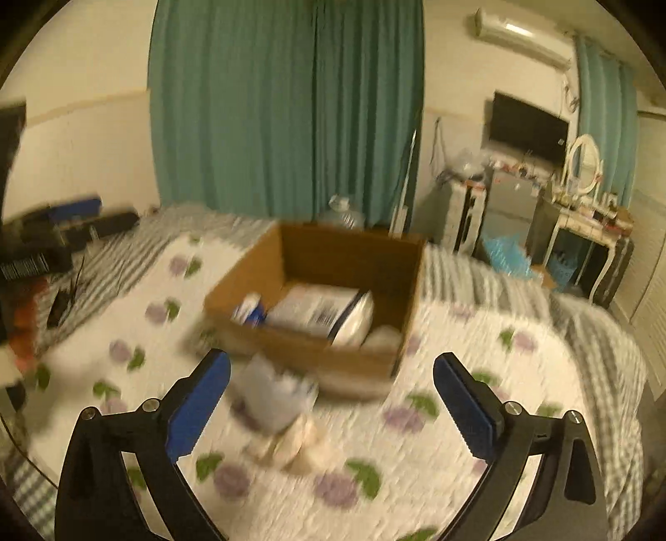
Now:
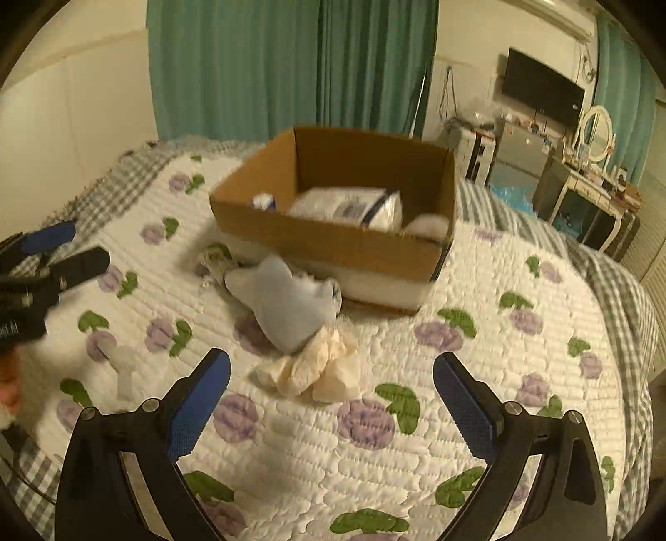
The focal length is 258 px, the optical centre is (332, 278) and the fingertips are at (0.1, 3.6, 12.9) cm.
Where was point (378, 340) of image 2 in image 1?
[350, 423]
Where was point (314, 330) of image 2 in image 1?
[294, 417]
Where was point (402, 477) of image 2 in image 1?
[365, 531]
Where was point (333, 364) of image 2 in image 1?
[305, 449]
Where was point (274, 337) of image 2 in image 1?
[262, 421]
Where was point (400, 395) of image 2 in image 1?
[366, 467]
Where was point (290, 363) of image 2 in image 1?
[274, 441]
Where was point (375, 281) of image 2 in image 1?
[346, 378]
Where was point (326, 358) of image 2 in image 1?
[300, 444]
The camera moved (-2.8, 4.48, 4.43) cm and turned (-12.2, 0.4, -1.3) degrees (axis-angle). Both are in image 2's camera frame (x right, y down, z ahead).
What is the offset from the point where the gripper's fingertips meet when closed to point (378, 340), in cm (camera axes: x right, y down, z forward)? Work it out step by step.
Same point in image 1: (350, 423)
Lens distortion: large, but it mostly cancels out here
With the camera's turn undone = (350, 423) rotated by (12.2, -0.4, 1.3) degrees = (344, 358)
Shift in x = 344 − 378 = -34 px
Pixels from centre = 344 − 332 = 12 px
Depth = (focal length × move right − pixels from centre × move ahead) / shift = (258 × (-2.8) − 12 × 4.43) / (-34) = (-722.4 − 53.16) / (-34) = -775.56 / (-34) = 22.8 cm
Right of the camera ≈ 4.2 cm
Down from the camera ≈ 5.6 cm
Offset = (right, down, depth) − fingertips = (4.2, 5.6, 22.8) − (0.1, 3.6, 12.9) = (4.1, 2.0, 9.9) cm
Would closing now pinch that exact spot? no
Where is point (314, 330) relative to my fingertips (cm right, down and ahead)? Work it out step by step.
Same point in image 1: (294, 417)
Lens distortion: too large to triangulate
Depth by eye ≈ 20.0 cm
Right of the camera = (x − centre x) × depth / focal length = (314 − 332) × 20.0 / 258 = -1.4 cm
Down from the camera = (y − centre y) × depth / focal length = (330 − 278) × 20.0 / 258 = 4.0 cm
Offset = (right, down, depth) − fingertips = (-1.4, 4.0, 20.0) − (0.1, 3.6, 12.9) = (-1.5, 0.4, 7.1) cm
Would closing now pinch that exact spot? no
